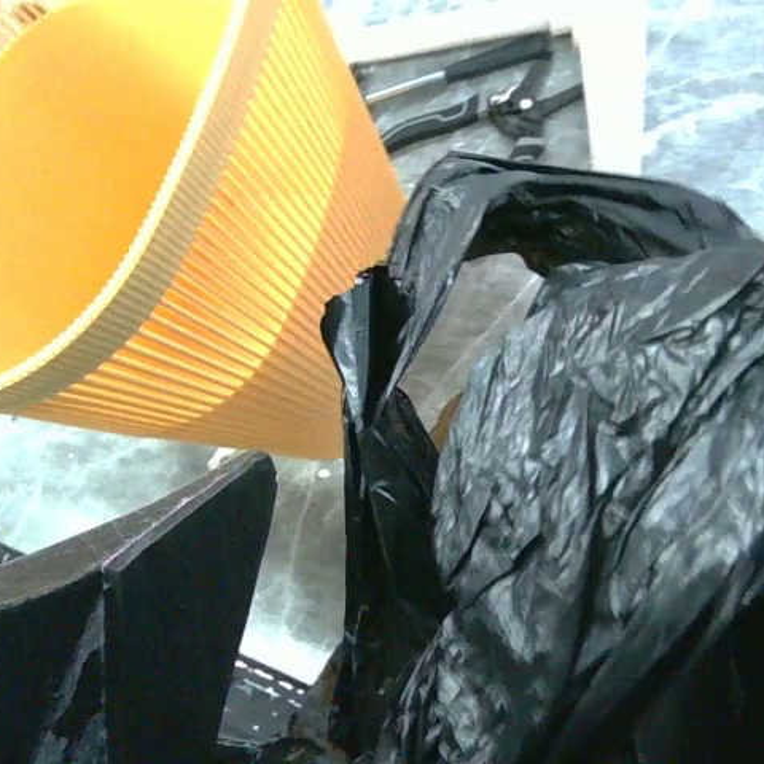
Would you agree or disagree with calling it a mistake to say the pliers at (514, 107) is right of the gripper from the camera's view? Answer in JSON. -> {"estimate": "disagree"}
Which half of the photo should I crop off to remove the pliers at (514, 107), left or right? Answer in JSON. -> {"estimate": "right"}
